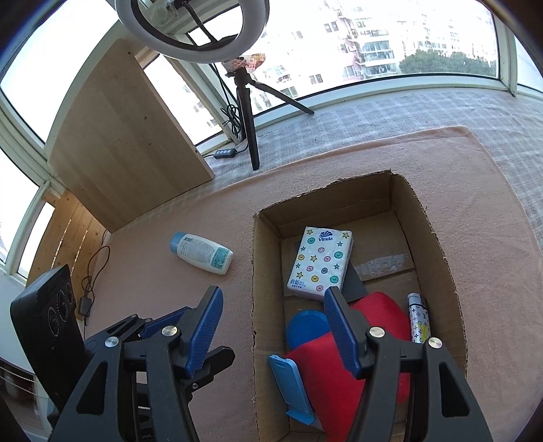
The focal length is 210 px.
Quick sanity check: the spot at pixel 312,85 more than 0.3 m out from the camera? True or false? true
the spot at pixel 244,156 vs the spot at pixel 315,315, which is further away the spot at pixel 244,156
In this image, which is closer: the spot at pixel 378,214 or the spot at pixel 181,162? the spot at pixel 378,214
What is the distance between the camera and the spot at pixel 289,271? around 0.249 m
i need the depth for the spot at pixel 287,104 around 0.443 m
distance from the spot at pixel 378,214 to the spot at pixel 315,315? around 0.141 m
